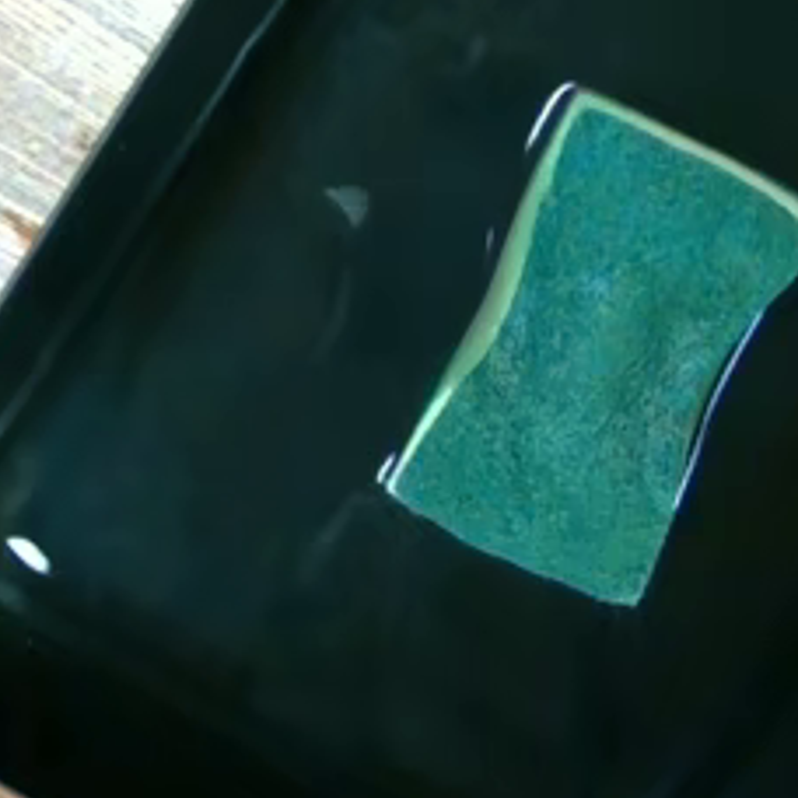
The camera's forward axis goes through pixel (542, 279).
**Question:** Determine the 3D coordinates of the green sponge in the camera frame, defined as x forward, y left, z up, and express them in metres.
**Answer:** 0.216, -0.022, 0.008

